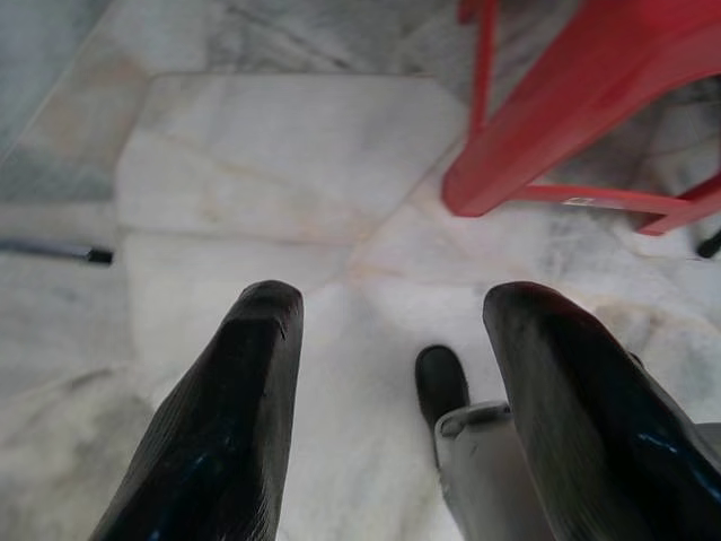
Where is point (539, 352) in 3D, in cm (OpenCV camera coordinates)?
(3.0, 1.4, 7.5)

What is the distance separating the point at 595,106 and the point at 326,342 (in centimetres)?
45.2

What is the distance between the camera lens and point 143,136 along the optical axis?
69.4 centimetres

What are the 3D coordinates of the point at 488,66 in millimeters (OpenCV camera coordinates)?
(157, -251, 561)

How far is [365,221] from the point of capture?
0.673 m

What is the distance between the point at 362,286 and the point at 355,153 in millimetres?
197

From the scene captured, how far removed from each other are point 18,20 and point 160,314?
1.878 ft

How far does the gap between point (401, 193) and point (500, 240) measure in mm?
159

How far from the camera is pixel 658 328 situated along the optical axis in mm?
656

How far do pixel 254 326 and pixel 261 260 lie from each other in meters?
0.613

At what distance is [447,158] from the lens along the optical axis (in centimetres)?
67.7

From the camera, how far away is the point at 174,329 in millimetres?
663

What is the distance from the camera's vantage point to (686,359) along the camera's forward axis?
0.653 meters

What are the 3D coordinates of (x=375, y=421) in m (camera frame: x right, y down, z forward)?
(0.022, 0.212, 0.646)

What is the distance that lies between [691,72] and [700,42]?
0.075 ft

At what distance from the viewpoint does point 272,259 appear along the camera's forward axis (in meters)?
0.672

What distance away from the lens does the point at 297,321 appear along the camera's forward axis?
0.308 feet

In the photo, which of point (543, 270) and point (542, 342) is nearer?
point (542, 342)

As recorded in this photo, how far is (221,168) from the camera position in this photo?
0.684m
